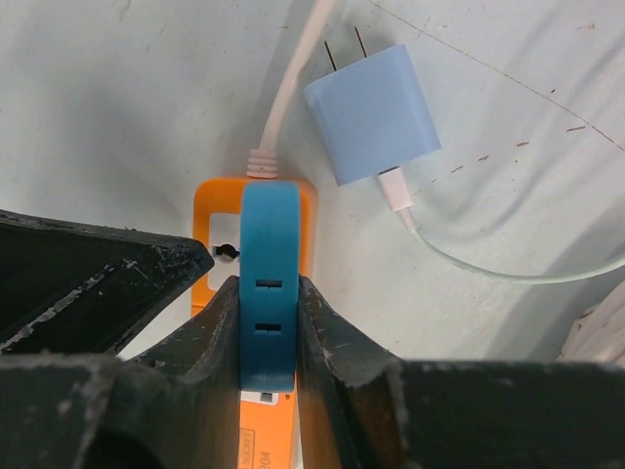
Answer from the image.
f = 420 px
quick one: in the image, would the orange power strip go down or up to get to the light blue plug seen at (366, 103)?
up

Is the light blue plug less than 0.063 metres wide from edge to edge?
Yes.

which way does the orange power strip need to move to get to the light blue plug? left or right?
right

